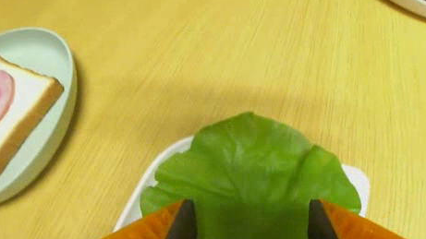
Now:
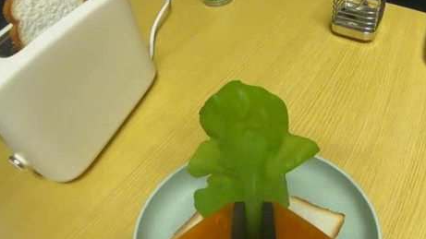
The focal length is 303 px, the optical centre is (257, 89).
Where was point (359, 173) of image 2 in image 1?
[103, 51]
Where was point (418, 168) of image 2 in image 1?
[167, 42]
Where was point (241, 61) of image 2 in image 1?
out of view
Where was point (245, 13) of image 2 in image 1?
out of view
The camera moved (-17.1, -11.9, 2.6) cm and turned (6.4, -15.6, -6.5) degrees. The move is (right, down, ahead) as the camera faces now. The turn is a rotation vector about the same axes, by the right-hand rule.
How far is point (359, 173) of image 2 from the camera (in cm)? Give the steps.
In image 1: (103, 51)
Lens distortion: too large to triangulate
Depth by eye ≈ 28.1 cm
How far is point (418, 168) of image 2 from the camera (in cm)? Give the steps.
In image 1: (167, 42)
Lens distortion: too large to triangulate
Depth by eye ≈ 27.6 cm
